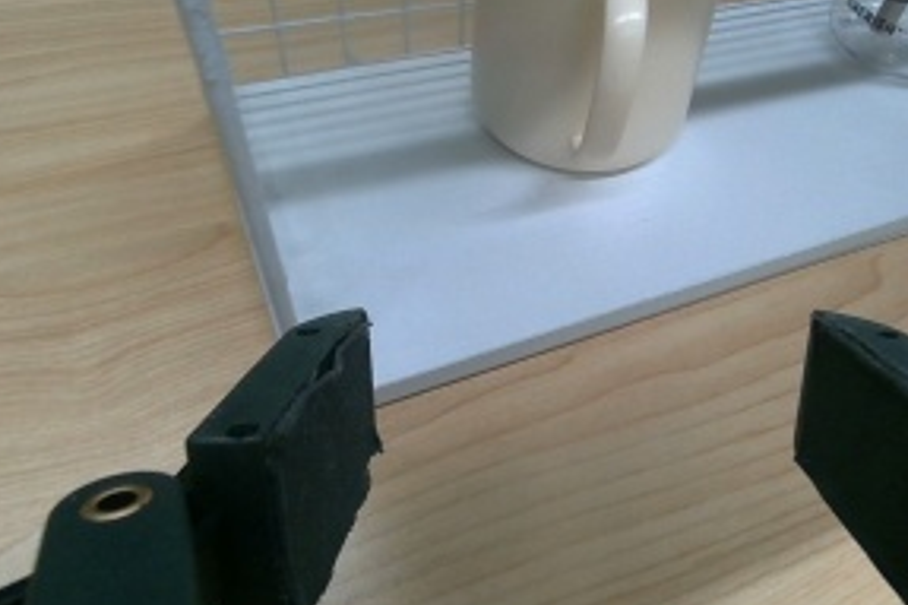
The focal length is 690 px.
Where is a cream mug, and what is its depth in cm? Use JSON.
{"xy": [596, 4], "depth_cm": 19.9}
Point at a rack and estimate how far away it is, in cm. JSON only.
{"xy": [501, 258], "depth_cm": 22.8}
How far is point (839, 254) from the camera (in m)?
0.263
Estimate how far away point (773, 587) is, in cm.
18.6
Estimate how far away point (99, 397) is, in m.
0.200
